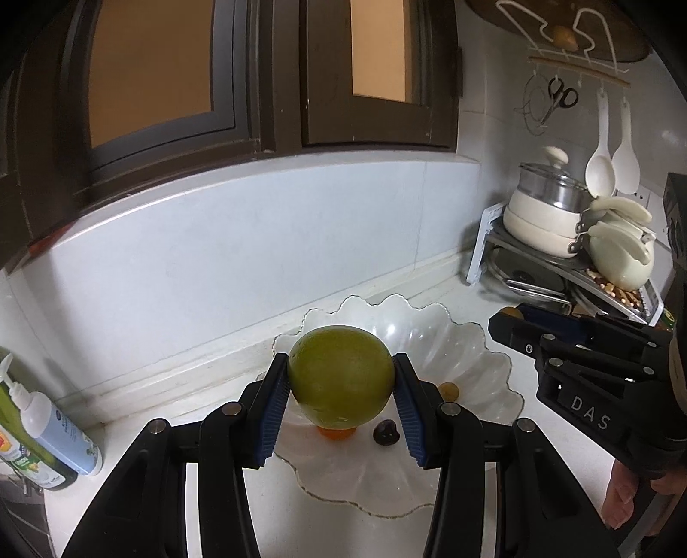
In the real scene, pixel (460, 119) and pixel (387, 413) are separated by 55.5 centimetres, point to point.
The depth at pixel (387, 413) is 27.8 centimetres.
Relative to the camera, pixel (391, 501) sits at a depth of 16.2 centimetres.
Pixel (563, 319) and pixel (155, 206) sit about 33.3 centimetres from each other.
Along the camera's viewing axis, pixel (532, 344) is 11.0 centimetres out.
From the lens, pixel (563, 319) is about 11.9 centimetres away.
Of pixel (155, 206) and pixel (460, 119), the one farther from the camera is pixel (460, 119).
